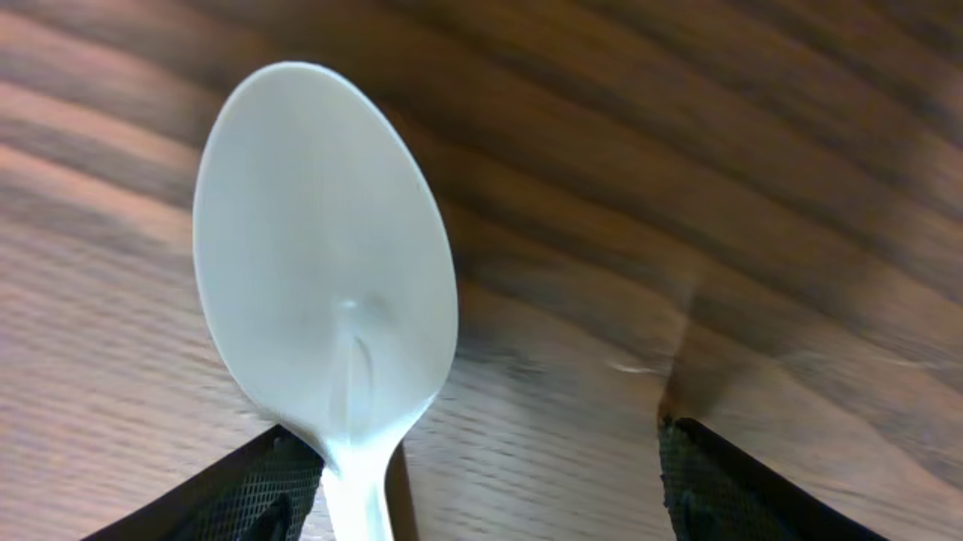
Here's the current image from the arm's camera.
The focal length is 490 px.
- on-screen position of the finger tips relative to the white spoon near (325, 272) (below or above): below
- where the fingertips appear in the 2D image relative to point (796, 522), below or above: above
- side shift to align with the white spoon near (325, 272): left 2.5 cm
